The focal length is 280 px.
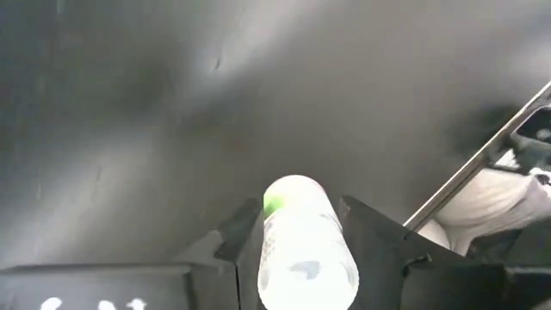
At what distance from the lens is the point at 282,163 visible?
0.204 meters

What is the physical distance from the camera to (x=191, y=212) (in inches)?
7.60

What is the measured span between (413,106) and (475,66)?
0.221 feet

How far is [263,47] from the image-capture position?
172mm

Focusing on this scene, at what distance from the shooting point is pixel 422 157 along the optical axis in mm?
249

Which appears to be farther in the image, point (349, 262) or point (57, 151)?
point (57, 151)

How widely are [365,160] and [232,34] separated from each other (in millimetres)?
140

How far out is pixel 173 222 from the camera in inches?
7.53

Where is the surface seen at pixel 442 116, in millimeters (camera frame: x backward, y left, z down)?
(-241, -143, -36)

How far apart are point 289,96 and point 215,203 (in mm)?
90

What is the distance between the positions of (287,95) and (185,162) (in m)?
0.080

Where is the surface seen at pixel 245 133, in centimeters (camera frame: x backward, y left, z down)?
(-18.7, 2.2, -1.6)

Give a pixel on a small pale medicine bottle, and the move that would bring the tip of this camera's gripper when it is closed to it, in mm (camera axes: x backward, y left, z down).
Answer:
[296,245], offset (28, 5, 7)

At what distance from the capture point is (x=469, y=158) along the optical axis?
0.271 m

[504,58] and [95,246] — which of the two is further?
[504,58]

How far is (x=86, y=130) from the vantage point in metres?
0.155

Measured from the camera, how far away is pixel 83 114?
0.500ft
